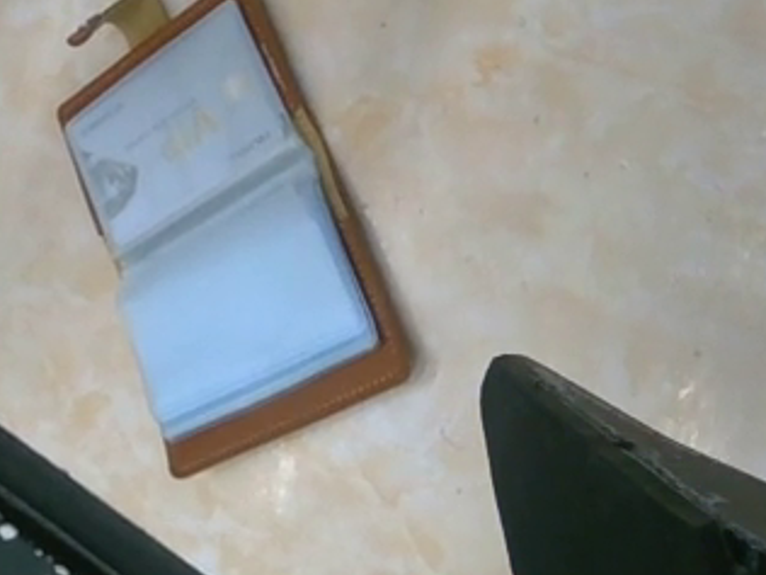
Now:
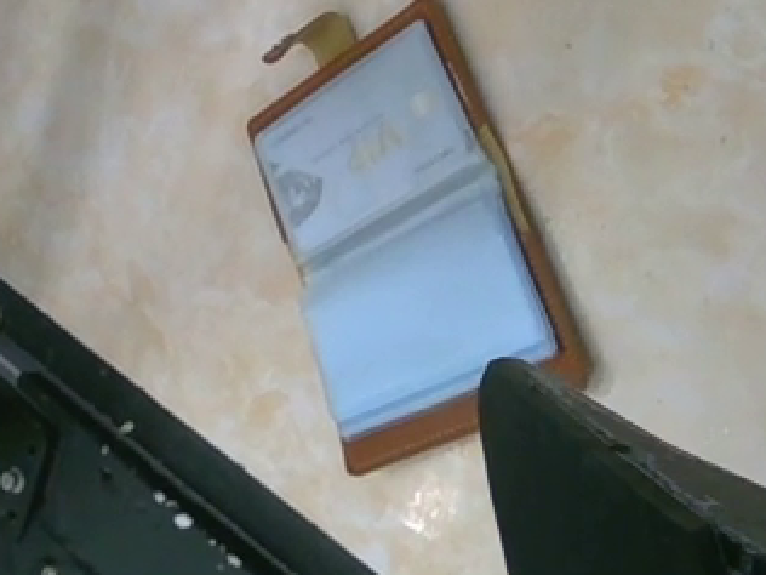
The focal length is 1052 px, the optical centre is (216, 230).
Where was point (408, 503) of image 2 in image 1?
[237, 504]
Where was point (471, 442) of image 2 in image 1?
[298, 439]
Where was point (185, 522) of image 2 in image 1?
[10, 533]
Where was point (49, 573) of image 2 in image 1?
out of view
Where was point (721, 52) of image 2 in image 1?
[531, 30]
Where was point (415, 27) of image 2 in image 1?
[227, 7]
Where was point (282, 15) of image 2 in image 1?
out of view
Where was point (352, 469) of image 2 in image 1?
[177, 471]
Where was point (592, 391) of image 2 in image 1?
[415, 381]
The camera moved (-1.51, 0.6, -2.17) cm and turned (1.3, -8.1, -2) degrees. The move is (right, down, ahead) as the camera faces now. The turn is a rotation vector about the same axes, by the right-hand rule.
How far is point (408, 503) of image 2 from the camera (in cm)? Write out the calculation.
In image 1: (237, 504)
Lens distortion: small
Without the rotation = (237, 504) rotated by (-1.3, 8.1, 2) degrees = (378, 536)
Disparity in y = 536 - 503 = 33 px
Pixels from centre = 536 - 230 = 306 px
Depth = (focal length * move down - pixels from centre * move ahead) / disparity = (1052 * 0.6 - 306 * (-2.17)) / 33 = (631.2 - (-664.02)) / 33 = 1295.22 / 33 = 39.2 cm
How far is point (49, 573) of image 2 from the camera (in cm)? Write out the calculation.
In image 1: out of view, so can't triangulate
Depth by eye ≈ 54.2 cm
